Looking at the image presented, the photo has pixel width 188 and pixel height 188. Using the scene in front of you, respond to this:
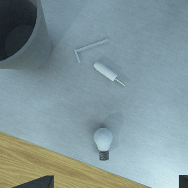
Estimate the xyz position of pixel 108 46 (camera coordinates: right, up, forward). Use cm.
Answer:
(2.0, 6.7, 25.4)

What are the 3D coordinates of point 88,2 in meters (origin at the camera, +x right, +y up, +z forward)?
(-0.007, 0.128, 0.254)

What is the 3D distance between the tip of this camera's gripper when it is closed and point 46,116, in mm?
147

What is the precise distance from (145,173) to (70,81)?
6.53 inches

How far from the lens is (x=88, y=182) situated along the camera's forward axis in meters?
0.999

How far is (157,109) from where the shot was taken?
25.6 cm

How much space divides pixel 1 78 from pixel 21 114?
56 mm

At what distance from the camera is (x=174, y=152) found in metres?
0.257

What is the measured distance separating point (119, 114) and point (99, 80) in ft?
0.183

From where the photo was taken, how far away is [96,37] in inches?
10.00

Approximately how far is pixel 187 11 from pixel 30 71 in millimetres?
236

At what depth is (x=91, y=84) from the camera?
253 mm

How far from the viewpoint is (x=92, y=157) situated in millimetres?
252

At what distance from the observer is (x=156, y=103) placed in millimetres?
256

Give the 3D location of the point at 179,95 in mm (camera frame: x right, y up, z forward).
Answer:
(120, -2, 258)

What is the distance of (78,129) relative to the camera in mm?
252

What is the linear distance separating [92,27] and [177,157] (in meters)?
0.218

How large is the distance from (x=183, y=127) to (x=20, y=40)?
0.257m

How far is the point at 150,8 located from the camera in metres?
0.257
